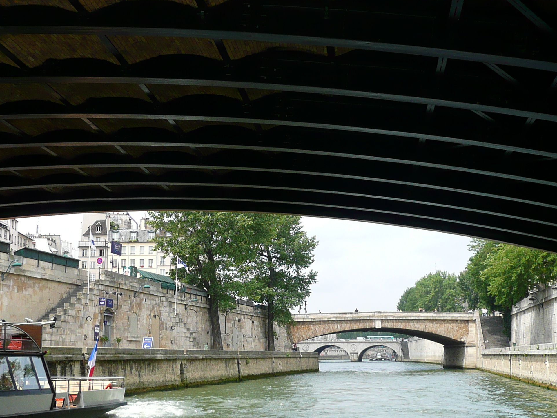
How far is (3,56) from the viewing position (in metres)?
10.1

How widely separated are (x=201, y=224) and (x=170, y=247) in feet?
8.42

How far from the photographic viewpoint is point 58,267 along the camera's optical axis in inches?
1406

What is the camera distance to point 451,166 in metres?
12.4

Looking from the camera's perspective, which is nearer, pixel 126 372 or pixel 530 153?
pixel 530 153

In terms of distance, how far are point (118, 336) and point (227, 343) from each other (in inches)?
707

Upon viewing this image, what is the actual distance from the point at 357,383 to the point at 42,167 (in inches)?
1241

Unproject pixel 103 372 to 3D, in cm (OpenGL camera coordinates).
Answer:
(-680, -635, -2682)

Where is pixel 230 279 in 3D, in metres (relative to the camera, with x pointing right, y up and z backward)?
(-3.40, -4.99, -49.19)

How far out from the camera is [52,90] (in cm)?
1124

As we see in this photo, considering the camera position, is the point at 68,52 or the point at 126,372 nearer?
the point at 68,52

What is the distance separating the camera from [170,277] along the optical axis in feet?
169

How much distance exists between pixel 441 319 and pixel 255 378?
23.7m

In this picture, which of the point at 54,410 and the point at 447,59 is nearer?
the point at 447,59

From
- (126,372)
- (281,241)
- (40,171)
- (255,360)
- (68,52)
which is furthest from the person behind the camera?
(281,241)

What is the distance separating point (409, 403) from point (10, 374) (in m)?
16.2

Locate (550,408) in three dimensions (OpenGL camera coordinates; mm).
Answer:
(9293, -6832, -24573)

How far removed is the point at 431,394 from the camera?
3263cm

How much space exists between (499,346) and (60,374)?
155 feet

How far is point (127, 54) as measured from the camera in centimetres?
1011

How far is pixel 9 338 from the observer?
18042mm

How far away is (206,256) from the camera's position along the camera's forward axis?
48202mm

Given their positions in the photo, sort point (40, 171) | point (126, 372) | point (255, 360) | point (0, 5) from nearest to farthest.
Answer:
1. point (0, 5)
2. point (40, 171)
3. point (126, 372)
4. point (255, 360)
